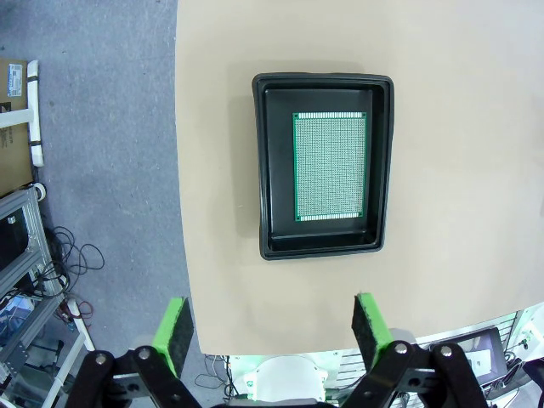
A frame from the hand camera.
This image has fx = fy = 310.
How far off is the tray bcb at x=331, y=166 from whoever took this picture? Approx. 32.4 centimetres
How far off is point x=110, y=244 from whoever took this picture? Approx. 128.0 centimetres
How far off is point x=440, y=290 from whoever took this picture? Approx. 40.0 centimetres
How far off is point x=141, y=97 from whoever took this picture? Approx. 106.2 centimetres
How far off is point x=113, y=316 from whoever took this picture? Approx. 143.2 centimetres
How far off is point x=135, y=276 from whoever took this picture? Approx. 134.5 centimetres
